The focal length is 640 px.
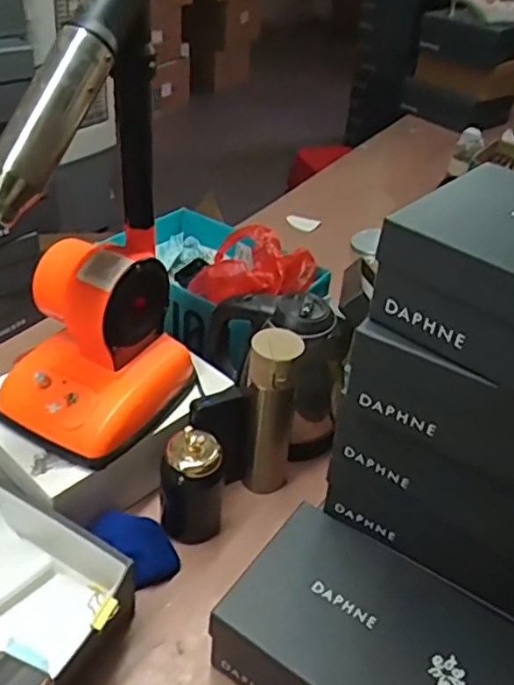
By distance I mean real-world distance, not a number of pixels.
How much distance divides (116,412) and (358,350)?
0.33 m

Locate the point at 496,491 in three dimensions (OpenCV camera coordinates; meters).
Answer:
(0.206, 0.129, 0.557)

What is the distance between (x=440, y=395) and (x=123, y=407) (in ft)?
1.29

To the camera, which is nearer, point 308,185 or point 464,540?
point 464,540

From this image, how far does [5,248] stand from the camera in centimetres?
100.6

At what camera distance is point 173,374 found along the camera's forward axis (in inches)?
33.26

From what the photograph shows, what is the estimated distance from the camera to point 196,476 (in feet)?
2.46

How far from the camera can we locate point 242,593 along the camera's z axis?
651 millimetres

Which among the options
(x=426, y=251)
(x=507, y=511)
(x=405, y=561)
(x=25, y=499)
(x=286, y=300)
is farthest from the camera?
(x=286, y=300)

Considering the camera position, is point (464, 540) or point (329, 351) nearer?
point (464, 540)

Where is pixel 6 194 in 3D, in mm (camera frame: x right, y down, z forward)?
(-221, -130, 563)

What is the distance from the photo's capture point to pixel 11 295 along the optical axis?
1.05 meters

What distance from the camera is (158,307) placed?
817 mm

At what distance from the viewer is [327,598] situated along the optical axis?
2.164 feet

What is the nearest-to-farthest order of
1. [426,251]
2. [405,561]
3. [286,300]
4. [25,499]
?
[426,251], [405,561], [25,499], [286,300]

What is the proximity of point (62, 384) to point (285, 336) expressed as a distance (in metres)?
0.27

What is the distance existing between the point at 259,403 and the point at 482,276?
1.284ft

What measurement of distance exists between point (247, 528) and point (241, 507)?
0.03 meters

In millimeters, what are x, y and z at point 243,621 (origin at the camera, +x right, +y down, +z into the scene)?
(-13, 273, 633)

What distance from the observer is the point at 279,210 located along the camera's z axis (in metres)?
1.52

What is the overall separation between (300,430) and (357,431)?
28.9 cm

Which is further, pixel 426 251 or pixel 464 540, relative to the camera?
pixel 464 540

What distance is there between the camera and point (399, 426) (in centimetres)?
58.7
